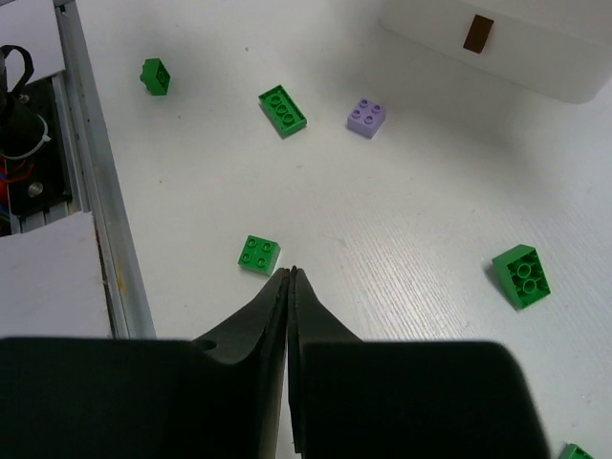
Suppose the picture is drawn on a screen starting at its bottom row. Which shows up first, the small green brick at 519,270 or the chunkier dark green brick at 279,105?
the small green brick
If the small green brick at 519,270 drifted to the right in the image and the chunkier dark green brick at 279,105 didn't move, would the two get closer horizontally?
no
If a cursor that belongs on the small green brick at 519,270 sat on the light purple brick at 366,117 instead, which way would it be off, left or right?
left
